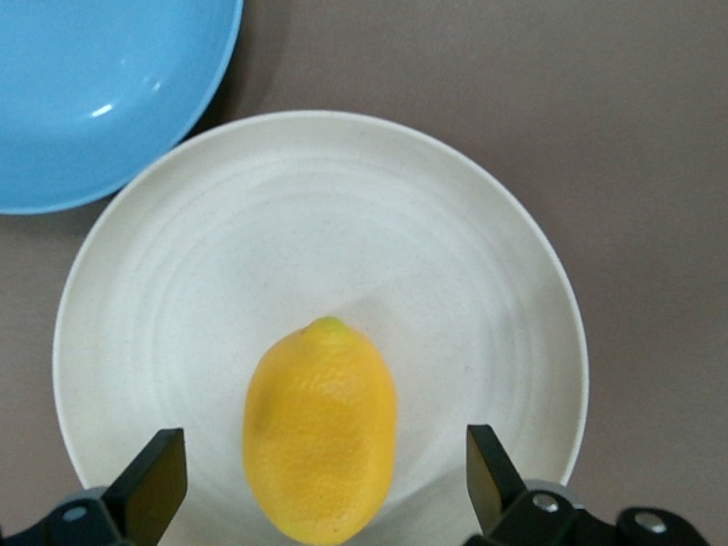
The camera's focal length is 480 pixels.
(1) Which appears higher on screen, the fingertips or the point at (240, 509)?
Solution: The fingertips
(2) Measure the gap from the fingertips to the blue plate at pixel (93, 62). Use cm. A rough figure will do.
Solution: 18 cm
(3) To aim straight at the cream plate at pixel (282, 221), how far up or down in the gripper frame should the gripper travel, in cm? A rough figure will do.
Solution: Up: 7 cm
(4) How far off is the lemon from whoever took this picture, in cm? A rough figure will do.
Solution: 18 cm
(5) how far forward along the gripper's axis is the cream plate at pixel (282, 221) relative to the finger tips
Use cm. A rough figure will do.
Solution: 5 cm
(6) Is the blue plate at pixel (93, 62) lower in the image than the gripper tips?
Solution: No
